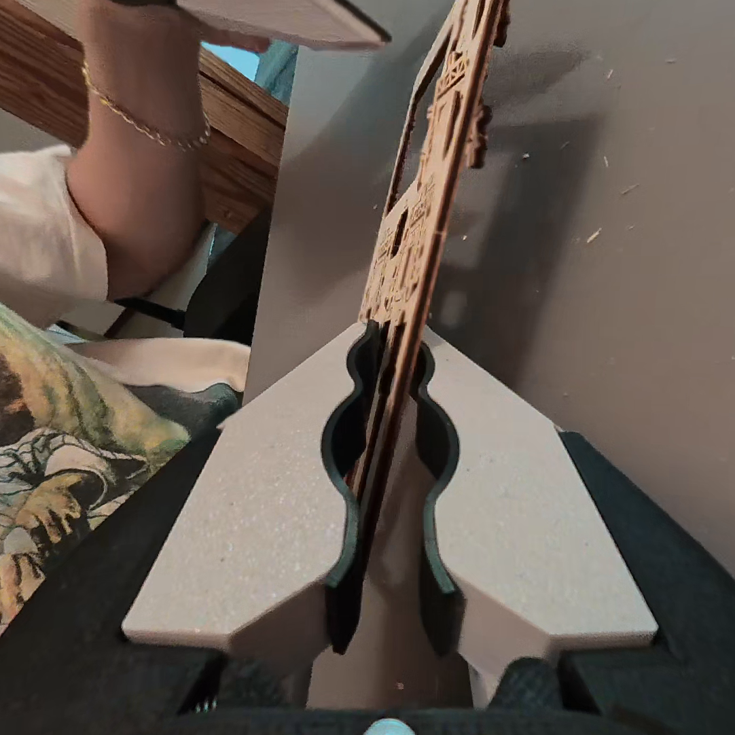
- For this photo, is the spot at (364,314) or the spot at (41,35) closer to the camera?
- That's the spot at (364,314).
- What's the range from the camera to the spot at (225,52)?
- 376.4 centimeters or so.
- The spot at (678,460) — depth?
- The spot at (678,460) sits about 11.0 centimeters away.
- Give me the depth of the spot at (461,574).
- About 7.0 centimeters from the camera.
- What's the camera depth reading for the spot at (136,345)?
- Maybe 40.9 centimeters.
- From this vantage point, how far off is the spot at (67,467)?
- Roughly 29.3 centimeters from the viewpoint.
